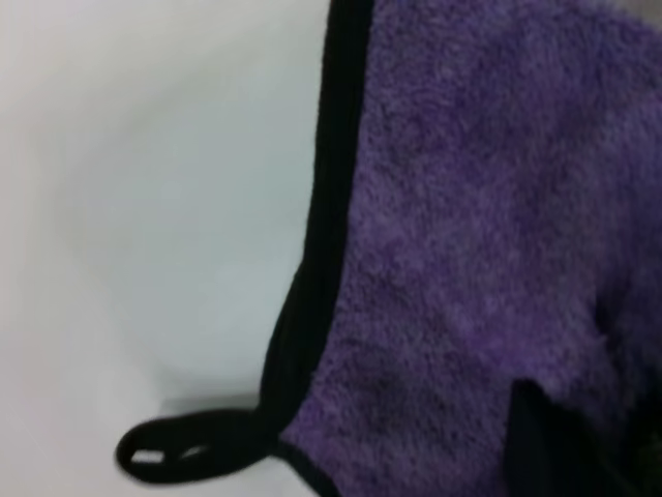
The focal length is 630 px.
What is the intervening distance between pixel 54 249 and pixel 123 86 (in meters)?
0.054

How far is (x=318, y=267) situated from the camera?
140mm

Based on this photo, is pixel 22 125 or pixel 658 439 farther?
pixel 22 125

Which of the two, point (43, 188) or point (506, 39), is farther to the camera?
point (43, 188)

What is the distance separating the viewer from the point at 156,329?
170mm

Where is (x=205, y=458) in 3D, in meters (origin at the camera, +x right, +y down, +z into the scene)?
(-0.032, 0.054, 0.167)

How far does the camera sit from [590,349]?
0.118 meters

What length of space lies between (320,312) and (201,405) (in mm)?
51

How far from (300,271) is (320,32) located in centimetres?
5.1

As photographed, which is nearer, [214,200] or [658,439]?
[658,439]

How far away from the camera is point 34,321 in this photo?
189 mm

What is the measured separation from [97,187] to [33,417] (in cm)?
8.6

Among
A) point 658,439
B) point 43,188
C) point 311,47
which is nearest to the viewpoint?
point 658,439

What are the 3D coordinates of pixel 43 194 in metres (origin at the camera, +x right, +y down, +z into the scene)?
(-0.076, -0.016, 0.172)

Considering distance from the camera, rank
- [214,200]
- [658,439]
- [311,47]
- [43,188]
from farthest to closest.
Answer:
[43,188], [214,200], [311,47], [658,439]

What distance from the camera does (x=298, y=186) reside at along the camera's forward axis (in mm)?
139

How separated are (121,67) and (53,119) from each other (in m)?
0.027

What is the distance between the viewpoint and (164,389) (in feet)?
0.573

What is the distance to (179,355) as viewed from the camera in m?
0.169

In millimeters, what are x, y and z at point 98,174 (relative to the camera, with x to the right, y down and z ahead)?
(-58, -20, 162)

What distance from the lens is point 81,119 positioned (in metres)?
0.159

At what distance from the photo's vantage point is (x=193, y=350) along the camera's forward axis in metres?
0.166
